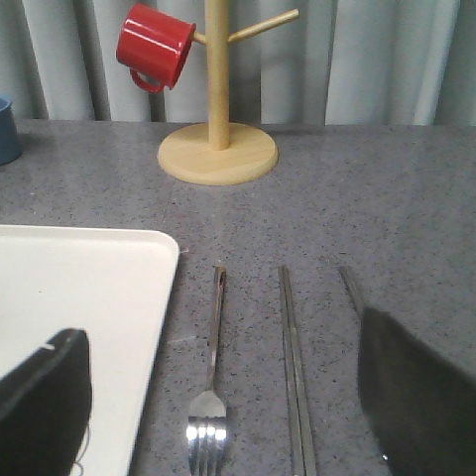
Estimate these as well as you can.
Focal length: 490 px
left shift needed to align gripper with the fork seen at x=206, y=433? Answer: yes
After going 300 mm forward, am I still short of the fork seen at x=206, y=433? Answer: no
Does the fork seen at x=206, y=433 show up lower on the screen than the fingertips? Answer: yes
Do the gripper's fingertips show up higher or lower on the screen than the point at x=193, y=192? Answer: lower
